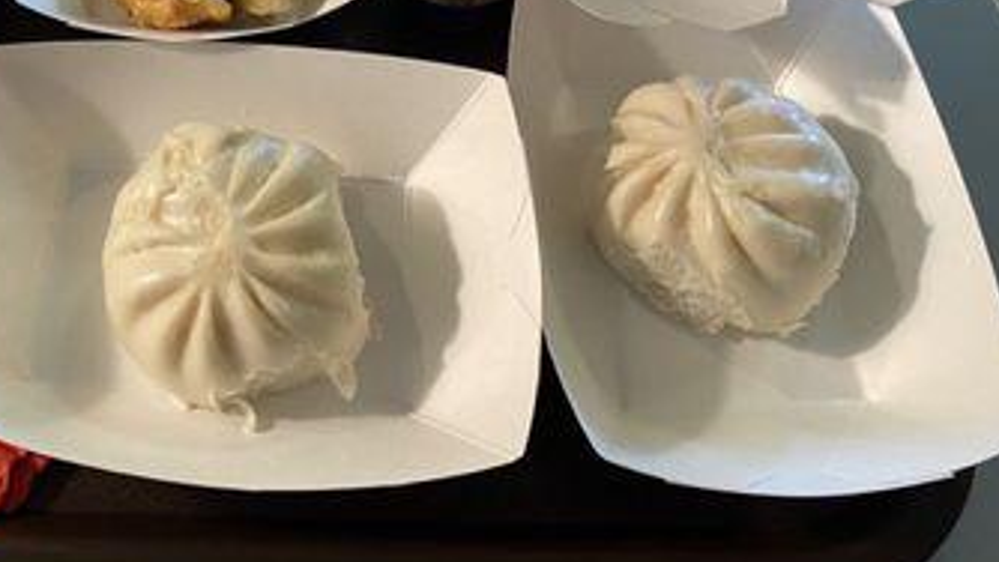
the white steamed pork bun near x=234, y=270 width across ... 8.1 centimetres
